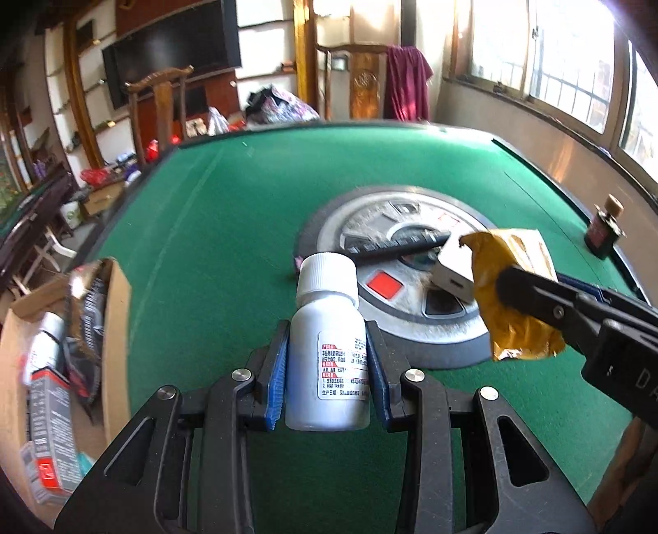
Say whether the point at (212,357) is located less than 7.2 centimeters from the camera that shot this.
no
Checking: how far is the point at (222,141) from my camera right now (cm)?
I'd estimate 48.1 centimeters.
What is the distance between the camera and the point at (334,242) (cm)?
23.2 centimeters, roughly.
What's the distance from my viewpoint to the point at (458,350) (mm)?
It's about 155 millimeters away.
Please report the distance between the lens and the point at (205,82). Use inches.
Estimated at 58.6 inches.
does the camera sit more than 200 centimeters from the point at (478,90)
no
